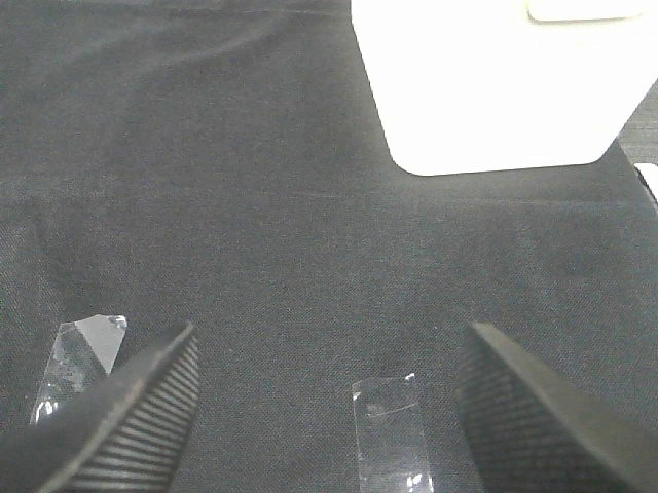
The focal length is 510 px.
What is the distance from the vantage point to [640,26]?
36.3 centimetres

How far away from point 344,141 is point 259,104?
0.353 ft

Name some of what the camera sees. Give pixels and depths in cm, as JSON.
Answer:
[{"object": "white box", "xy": [483, 82], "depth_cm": 40.1}]

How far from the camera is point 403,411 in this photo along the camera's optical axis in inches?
14.26

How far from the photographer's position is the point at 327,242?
0.450 m

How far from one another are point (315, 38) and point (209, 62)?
0.447 feet

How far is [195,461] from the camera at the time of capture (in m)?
0.338

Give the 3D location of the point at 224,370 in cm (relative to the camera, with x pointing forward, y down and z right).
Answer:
(37.6, 10.3, -7.6)

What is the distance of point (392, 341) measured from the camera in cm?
39.4

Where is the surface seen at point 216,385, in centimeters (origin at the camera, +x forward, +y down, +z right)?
(36.9, 11.2, -8.1)

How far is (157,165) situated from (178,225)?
0.080 metres

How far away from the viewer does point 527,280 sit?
434mm

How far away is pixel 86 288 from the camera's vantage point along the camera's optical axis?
1.357 feet

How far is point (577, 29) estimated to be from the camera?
1.182 feet

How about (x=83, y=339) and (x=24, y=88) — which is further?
(x=24, y=88)

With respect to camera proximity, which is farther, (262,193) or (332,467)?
(262,193)

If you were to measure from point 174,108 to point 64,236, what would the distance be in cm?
18.4
